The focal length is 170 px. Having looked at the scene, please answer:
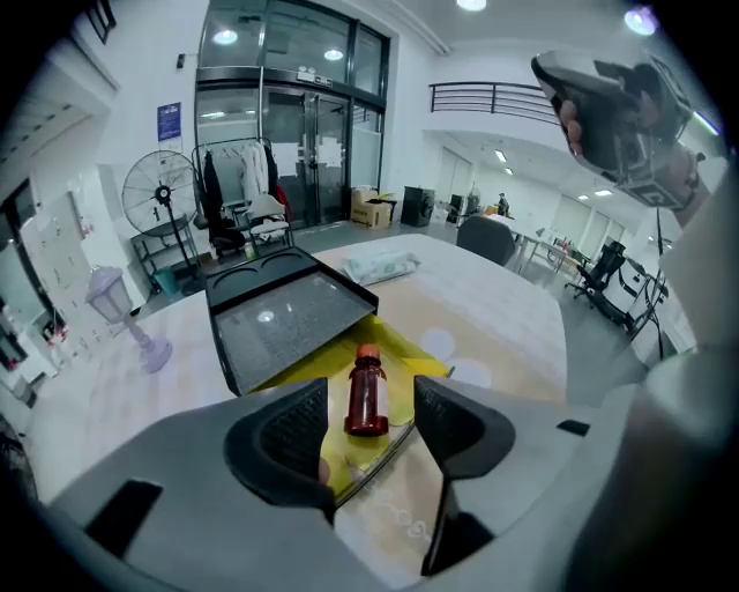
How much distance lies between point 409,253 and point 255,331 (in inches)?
16.39

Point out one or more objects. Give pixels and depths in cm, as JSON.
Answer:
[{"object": "small bottle", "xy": [366, 405], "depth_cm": 17.0}, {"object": "yellow box", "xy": [412, 367], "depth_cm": 25.3}]

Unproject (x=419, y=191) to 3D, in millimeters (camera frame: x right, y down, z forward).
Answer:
(1175, -2348, 3585)

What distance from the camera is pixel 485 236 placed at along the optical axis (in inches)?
44.63

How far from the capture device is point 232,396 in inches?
7.85

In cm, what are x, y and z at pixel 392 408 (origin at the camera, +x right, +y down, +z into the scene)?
(3.1, 15.2, 20.5)

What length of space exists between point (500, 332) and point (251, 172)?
2.914m

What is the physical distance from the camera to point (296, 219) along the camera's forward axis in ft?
10.445

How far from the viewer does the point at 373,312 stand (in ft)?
0.914

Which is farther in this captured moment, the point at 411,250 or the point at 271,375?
the point at 411,250

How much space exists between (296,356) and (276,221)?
282.1 cm

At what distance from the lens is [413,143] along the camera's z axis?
3.726 metres

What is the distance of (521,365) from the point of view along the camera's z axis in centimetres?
25.6

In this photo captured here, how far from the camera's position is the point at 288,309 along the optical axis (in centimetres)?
25.5

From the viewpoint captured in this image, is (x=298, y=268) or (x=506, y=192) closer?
(x=298, y=268)

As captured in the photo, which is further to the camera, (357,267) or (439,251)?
(439,251)

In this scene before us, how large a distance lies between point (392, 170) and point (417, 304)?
4.550 m

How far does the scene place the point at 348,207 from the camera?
379.7 centimetres
